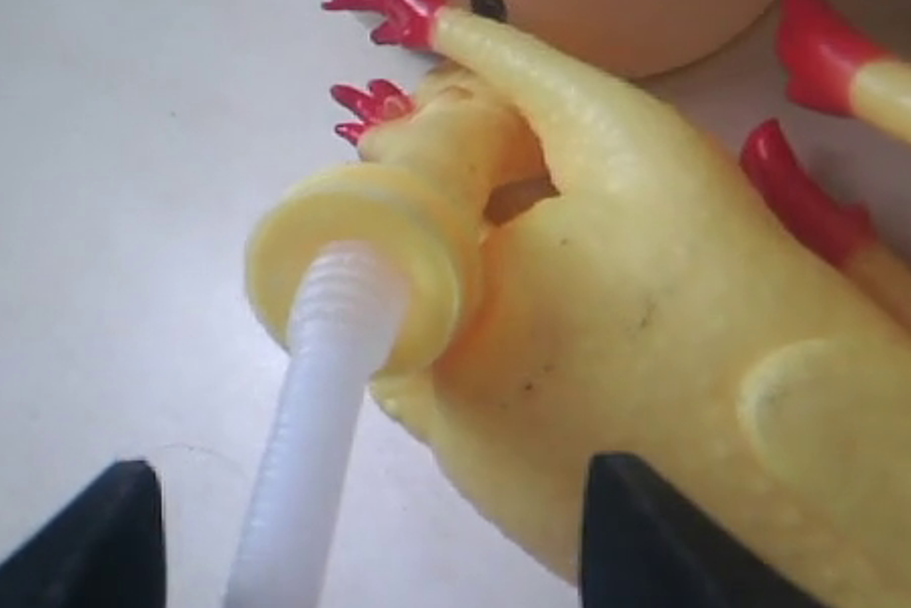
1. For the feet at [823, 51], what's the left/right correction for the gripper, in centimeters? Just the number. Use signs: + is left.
-8.8
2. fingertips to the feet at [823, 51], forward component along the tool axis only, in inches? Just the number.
3.8
